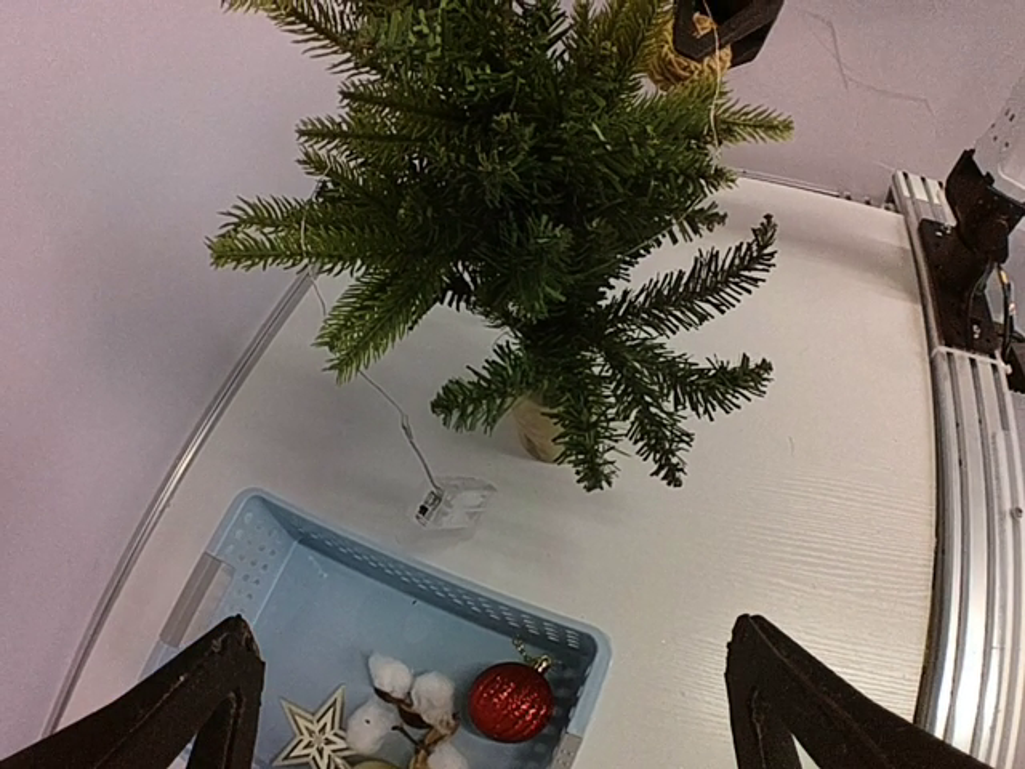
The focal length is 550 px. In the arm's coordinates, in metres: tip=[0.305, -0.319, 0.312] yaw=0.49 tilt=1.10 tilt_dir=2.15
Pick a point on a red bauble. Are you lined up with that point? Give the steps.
Red bauble: at (510, 696)
Going straight down, the gripper lands at: (569, 710)
Offset right in the image ≈ -0.036 m
Offset up in the image ≈ 0.010 m
Image right, in the arm's axes = (cos(yaw), sin(yaw)) = (cos(0.49), sin(0.49)) = (0.882, 0.471)
Image up, in the arm's axes = (-sin(yaw), cos(yaw)) = (-0.471, 0.882)
Move = offset right × image right + offset up × image up = -0.036 × (0.882, 0.471) + 0.010 × (-0.471, 0.882) = (-0.036, -0.008) m
Target = tip + move = (0.305, -0.319) + (-0.036, -0.008) = (0.269, -0.327) m
Distance to move = √((-0.036)² + (-0.008)²) = 0.037 m
Lined up (within 0.02 m)? 0.037 ≥ 0.02, so no
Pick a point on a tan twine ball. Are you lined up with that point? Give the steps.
Tan twine ball: at (670, 71)
Going straight down, the gripper lands at: (569, 710)
Offset right in the image ≈ 0.097 m
Offset up in the image ≈ 0.286 m
Image right, in the arm's axes = (cos(yaw), sin(yaw)) = (cos(0.49), sin(0.49)) = (0.882, 0.471)
Image up, in the arm's axes = (-sin(yaw), cos(yaw)) = (-0.471, 0.882)
Move = offset right × image right + offset up × image up = 0.097 × (0.882, 0.471) + 0.286 × (-0.471, 0.882) = (-0.049, 0.298) m
Target = tip + move = (0.305, -0.319) + (-0.049, 0.298) = (0.256, -0.021) m
Distance to move = √((-0.049)² + 0.298²) = 0.302 m
Lined up (within 0.02 m)? 0.302 ≥ 0.02, so no
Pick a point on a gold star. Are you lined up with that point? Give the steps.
Gold star: at (317, 745)
Going straight down, the gripper lands at: (569, 710)
Offset right in the image ≈ -0.190 m
Offset up in the image ≈ -0.035 m
Image right, in the arm's axes = (cos(yaw), sin(yaw)) = (cos(0.49), sin(0.49)) = (0.882, 0.471)
Image up, in the arm's axes = (-sin(yaw), cos(yaw)) = (-0.471, 0.882)
Move = offset right × image right + offset up × image up = -0.190 × (0.882, 0.471) + (-0.035) × (-0.471, 0.882) = (-0.151, -0.120) m
Target = tip + move = (0.305, -0.319) + (-0.151, -0.120) = (0.154, -0.439) m
Distance to move = √((-0.151)² + (-0.120)²) = 0.193 m
Lined up (within 0.02 m)? 0.193 ≥ 0.02, so no
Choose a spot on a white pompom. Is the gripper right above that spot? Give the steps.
White pompom: at (389, 676)
Going straight down, the gripper lands at: (569, 710)
Offset right in the image ≈ -0.126 m
Offset up in the image ≈ 0.024 m
Image right, in the arm's axes = (cos(yaw), sin(yaw)) = (cos(0.49), sin(0.49)) = (0.882, 0.471)
Image up, in the arm's axes = (-sin(yaw), cos(yaw)) = (-0.471, 0.882)
Move = offset right × image right + offset up × image up = -0.126 × (0.882, 0.471) + 0.024 × (-0.471, 0.882) = (-0.122, -0.038) m
Target = tip + move = (0.305, -0.319) + (-0.122, -0.038) = (0.183, -0.357) m
Distance to move = √((-0.122)² + (-0.038)²) = 0.128 m
Lined up (within 0.02 m)? 0.128 ≥ 0.02, so no
